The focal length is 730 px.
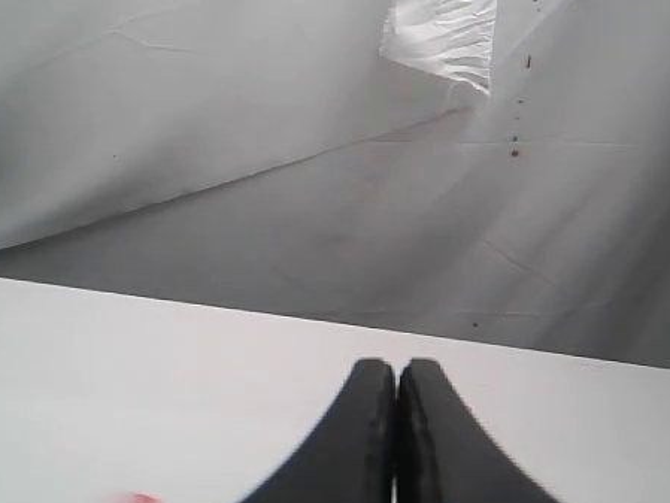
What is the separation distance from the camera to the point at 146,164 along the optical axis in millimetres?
958

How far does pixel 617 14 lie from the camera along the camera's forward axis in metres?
0.856

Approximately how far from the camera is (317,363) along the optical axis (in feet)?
2.106

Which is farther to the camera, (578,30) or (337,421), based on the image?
(578,30)

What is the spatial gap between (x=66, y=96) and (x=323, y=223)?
350 mm

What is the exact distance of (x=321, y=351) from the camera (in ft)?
2.179

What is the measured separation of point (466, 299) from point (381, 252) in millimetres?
134

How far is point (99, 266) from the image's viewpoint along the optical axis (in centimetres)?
102.6

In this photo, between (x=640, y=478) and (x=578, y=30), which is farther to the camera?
(x=578, y=30)

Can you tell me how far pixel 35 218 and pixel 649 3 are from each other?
81.0 cm

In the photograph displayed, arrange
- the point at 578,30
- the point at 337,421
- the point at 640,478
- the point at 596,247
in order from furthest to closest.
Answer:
the point at 596,247 → the point at 578,30 → the point at 640,478 → the point at 337,421

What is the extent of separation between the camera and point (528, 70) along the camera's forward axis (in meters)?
0.885

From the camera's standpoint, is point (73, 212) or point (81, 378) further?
point (73, 212)

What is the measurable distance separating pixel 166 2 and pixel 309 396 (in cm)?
53.7

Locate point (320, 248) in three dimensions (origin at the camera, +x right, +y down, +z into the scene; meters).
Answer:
(-0.020, -0.004, 0.989)

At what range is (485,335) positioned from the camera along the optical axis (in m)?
1.008

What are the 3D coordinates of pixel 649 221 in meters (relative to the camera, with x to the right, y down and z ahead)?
(0.405, -0.038, 0.925)

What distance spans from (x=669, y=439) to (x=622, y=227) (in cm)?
41.7

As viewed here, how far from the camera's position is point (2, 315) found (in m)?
0.680

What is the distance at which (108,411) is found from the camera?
0.547 meters

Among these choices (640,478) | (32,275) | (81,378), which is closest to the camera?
(640,478)

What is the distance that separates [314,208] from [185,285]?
0.212m

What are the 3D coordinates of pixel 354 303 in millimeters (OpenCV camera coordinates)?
(27, 72, 1013)
